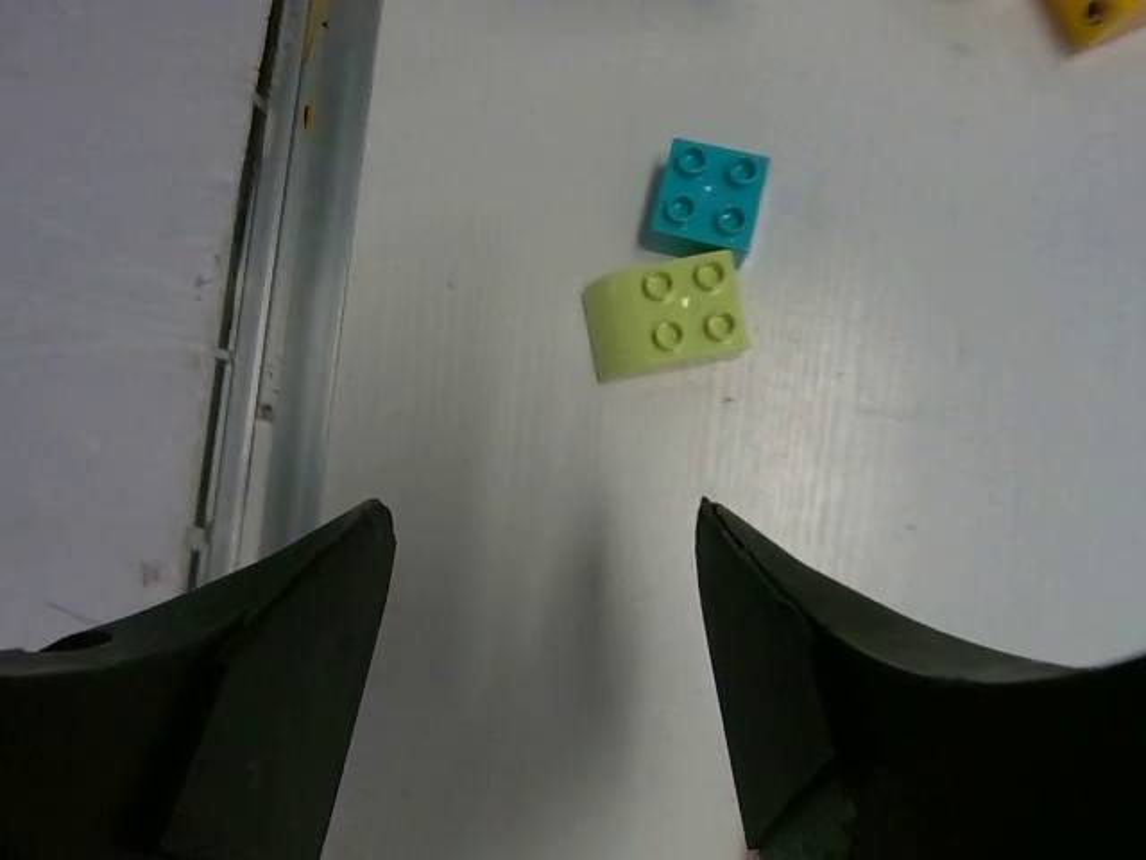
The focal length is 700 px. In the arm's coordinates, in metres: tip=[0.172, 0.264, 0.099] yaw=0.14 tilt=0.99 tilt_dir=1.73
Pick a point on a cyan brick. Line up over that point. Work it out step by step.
Cyan brick: at (708, 196)
Going straight down, the gripper lands at: (559, 517)
Offset right in the picture ≈ 0.045 m
Offset up in the picture ≈ 0.101 m
Picture right, in the arm's axes = (cos(yaw), sin(yaw)) = (cos(0.14), sin(0.14)) = (0.990, 0.140)
Picture up, in the arm's axes = (-sin(yaw), cos(yaw)) = (-0.140, 0.990)
Move = offset right × picture right + offset up × picture up = 0.045 × (0.990, 0.140) + 0.101 × (-0.140, 0.990) = (0.030, 0.106) m
New position = tip + move = (0.172, 0.264) + (0.030, 0.106) = (0.202, 0.370) m
Length of the move = √(0.030² + 0.106²) = 0.110 m
Lined up to begin with (within 0.02 m)? 0.110 ≥ 0.02, so no
